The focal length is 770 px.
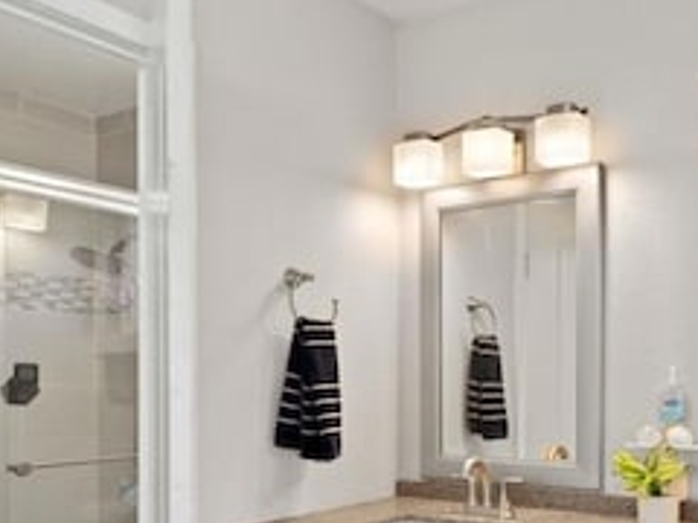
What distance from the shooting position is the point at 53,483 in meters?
3.02

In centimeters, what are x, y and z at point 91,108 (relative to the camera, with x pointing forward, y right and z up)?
(318, -83, 49)

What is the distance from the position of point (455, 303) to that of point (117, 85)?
128cm

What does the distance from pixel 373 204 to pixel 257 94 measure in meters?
0.48

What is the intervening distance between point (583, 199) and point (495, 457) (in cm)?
81

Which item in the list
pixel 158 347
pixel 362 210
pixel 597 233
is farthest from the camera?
pixel 362 210

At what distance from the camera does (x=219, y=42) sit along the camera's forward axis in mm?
2222

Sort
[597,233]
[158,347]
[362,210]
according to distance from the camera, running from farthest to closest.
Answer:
[362,210], [597,233], [158,347]

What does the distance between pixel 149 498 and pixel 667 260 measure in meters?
1.38

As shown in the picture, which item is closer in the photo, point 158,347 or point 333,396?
point 158,347

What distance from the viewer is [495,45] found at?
97.0 inches

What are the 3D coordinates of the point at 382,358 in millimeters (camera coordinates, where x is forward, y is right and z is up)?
(2510, 120, -318)

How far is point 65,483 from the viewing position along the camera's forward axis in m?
3.04

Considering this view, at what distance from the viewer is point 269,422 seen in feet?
7.20

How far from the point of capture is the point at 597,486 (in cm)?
201

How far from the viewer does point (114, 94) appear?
298cm

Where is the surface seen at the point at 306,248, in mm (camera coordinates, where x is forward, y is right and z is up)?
(2350, -93, 22)

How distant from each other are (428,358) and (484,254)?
377mm

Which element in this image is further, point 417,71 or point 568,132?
point 417,71

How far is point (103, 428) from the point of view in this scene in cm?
314

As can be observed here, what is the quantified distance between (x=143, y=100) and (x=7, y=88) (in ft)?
4.57

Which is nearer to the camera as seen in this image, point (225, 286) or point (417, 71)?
point (225, 286)

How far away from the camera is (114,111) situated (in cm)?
319
